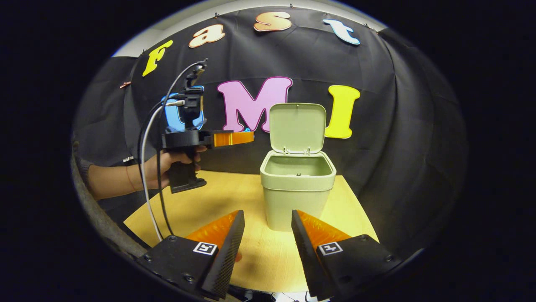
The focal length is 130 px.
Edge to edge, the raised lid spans 18.9cm.
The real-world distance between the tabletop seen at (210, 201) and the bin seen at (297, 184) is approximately 47.2cm.
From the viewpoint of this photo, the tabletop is 57.8cm away.
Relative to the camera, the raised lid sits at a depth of 43.3cm.
